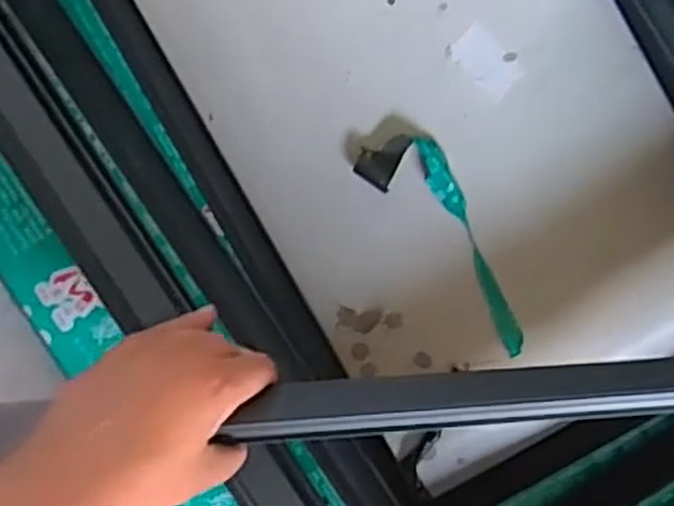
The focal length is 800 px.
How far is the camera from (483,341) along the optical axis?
2.830 ft

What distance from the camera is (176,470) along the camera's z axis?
0.39 meters

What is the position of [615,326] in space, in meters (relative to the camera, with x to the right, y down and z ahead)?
(0.309, 0.082, 0.852)

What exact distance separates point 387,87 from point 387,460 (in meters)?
0.40

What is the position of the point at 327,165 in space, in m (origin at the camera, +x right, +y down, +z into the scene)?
(-0.008, -0.095, 0.877)

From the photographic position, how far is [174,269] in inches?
24.91

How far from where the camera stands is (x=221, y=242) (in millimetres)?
741

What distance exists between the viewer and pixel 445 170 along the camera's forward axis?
2.785 ft

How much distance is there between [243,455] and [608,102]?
57.6cm

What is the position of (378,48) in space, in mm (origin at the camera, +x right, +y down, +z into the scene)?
(47, -222, 867)

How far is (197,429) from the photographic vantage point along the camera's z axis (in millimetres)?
397

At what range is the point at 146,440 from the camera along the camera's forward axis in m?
0.38

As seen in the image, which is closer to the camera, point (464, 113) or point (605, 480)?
point (605, 480)

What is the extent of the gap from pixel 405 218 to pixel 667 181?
0.944 feet

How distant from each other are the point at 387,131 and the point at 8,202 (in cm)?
44.0

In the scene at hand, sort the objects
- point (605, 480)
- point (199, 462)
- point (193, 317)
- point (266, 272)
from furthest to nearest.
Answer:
point (266, 272)
point (605, 480)
point (193, 317)
point (199, 462)

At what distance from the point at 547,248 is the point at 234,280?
35.0 centimetres

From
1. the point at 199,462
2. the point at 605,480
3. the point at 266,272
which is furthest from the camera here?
the point at 266,272

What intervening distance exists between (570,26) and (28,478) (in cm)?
69.5

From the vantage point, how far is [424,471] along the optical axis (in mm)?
875

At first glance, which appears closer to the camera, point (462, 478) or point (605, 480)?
point (605, 480)

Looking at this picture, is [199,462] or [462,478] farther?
[462,478]

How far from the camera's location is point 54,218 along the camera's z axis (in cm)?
50.3
